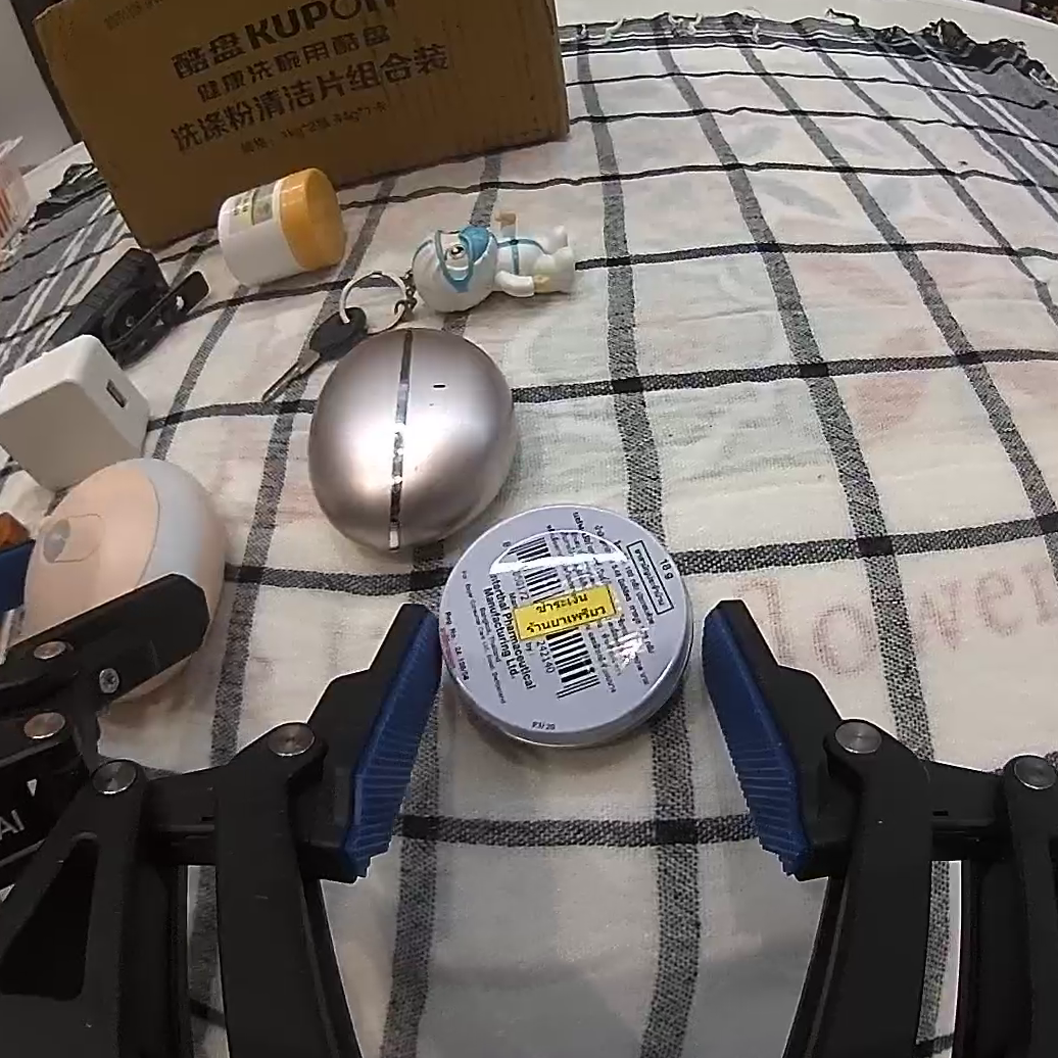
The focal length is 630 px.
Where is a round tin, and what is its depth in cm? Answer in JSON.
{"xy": [569, 637], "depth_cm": 11.1}
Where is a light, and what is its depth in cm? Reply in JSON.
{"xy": [130, 561], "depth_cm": 12.2}
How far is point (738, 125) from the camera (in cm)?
26.4
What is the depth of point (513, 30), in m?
0.21
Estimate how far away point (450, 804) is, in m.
0.11
